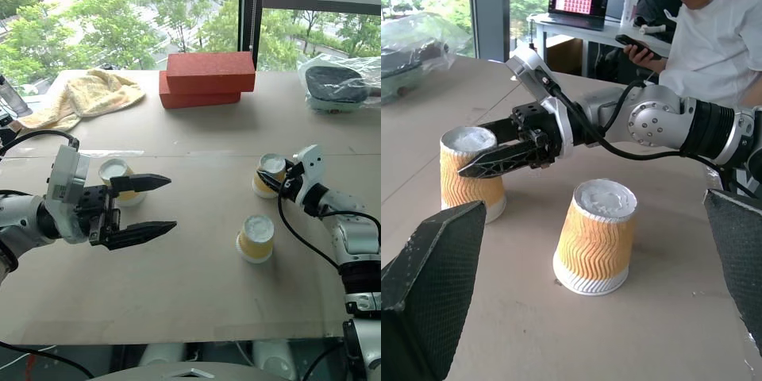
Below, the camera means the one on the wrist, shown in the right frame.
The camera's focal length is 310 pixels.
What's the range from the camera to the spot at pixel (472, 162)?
11.4 inches.
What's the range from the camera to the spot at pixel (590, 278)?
10.7 inches.
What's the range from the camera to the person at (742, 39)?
36.7 inches.
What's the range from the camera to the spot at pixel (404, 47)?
24.0 inches.
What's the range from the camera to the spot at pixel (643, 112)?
12.0 inches.
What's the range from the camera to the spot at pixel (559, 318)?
10.3 inches.
